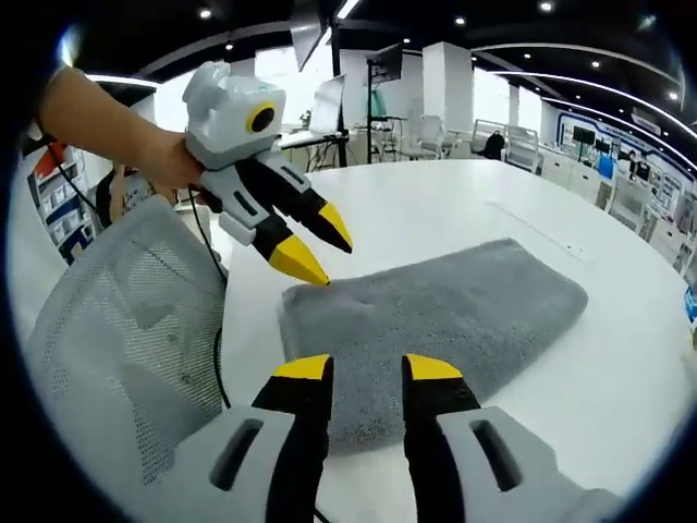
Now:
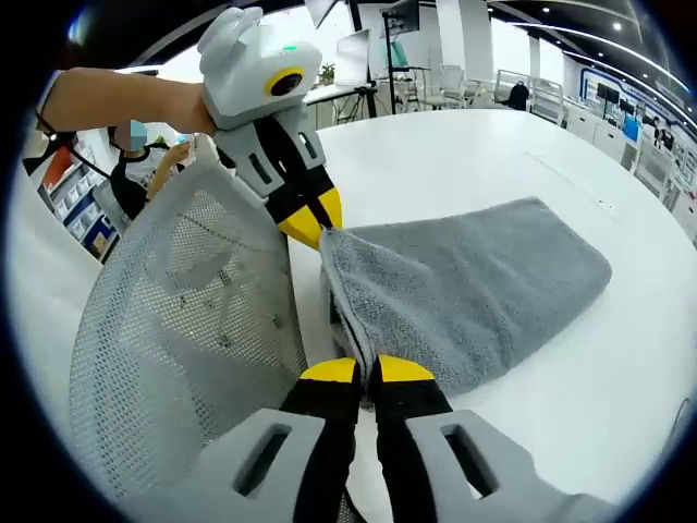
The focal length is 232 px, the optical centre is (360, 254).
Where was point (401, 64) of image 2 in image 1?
[380, 114]
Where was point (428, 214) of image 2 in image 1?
[367, 272]
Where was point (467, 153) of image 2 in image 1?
[425, 205]
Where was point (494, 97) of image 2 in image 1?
[471, 148]
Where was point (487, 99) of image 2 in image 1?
[463, 150]
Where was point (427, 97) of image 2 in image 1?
[405, 148]
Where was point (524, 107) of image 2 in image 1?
[499, 156]
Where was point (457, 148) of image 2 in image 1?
[415, 201]
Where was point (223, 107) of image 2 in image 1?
moved
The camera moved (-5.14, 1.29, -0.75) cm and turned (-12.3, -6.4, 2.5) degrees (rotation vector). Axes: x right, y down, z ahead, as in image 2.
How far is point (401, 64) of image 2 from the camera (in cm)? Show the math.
Same point in image 1: (380, 114)
Lens distortion: too large to triangulate
Estimated depth ≈ 139.2 cm
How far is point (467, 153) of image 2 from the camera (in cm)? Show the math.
Same point in image 1: (425, 205)
Lens distortion: too large to triangulate
Estimated depth ≈ 43.5 cm
